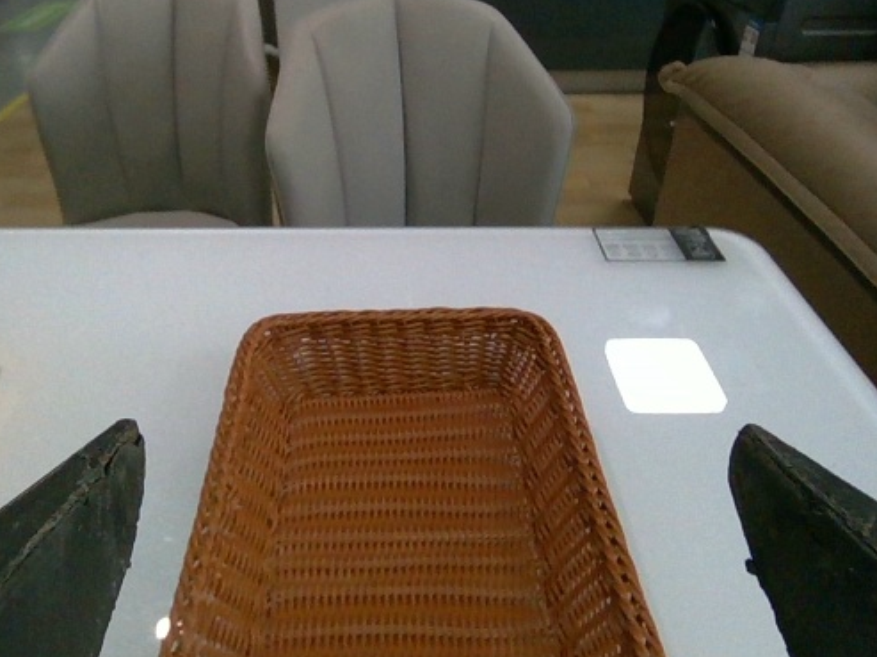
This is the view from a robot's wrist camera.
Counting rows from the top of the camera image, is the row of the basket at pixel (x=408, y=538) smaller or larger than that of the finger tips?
Larger.
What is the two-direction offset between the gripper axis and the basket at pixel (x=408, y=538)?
Right 0.011 metres and down 0.308 metres.
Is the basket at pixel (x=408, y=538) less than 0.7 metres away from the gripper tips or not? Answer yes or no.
Yes.
